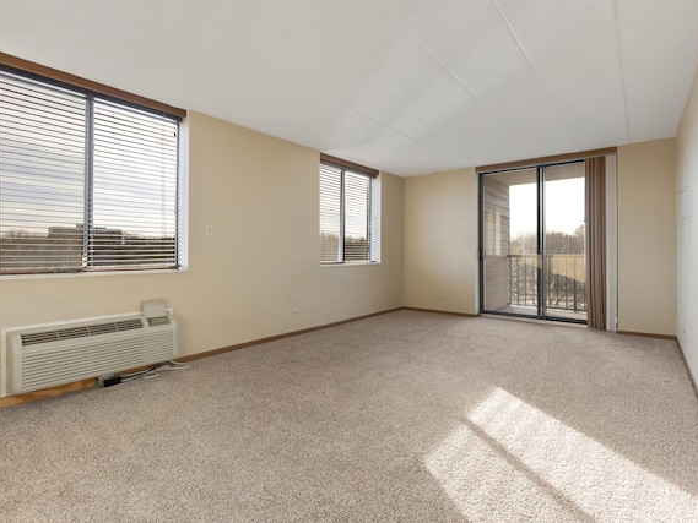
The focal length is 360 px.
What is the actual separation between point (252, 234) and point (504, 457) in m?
3.27

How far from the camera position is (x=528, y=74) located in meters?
2.81

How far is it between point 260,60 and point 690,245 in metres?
3.96

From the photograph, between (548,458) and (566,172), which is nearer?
(548,458)

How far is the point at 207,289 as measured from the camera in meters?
3.73

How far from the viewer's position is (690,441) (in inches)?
79.7

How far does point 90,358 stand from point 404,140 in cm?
390

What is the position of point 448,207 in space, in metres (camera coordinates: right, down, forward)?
(1.71, -0.93, 6.15)

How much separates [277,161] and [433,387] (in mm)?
3152

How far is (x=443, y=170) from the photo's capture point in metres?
6.15

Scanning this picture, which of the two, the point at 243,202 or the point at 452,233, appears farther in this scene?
the point at 452,233

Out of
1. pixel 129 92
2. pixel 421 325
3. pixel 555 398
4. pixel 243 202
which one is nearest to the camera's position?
pixel 555 398

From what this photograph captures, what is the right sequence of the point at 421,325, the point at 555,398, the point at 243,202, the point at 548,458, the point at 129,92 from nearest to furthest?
the point at 548,458 → the point at 555,398 → the point at 129,92 → the point at 243,202 → the point at 421,325

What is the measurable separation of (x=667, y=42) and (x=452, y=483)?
3.08 metres

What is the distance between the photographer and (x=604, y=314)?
4.85 metres

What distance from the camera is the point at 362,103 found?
3359mm

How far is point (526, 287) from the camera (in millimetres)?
5787

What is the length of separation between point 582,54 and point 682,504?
8.92 ft

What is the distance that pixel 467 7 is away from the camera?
207cm

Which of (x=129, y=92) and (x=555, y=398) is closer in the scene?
(x=555, y=398)

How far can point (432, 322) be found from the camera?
546 cm

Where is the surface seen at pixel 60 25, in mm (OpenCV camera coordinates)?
(-1796, -1475, 2228)

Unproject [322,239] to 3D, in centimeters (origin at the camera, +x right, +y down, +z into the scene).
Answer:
(-39, -32, 517)
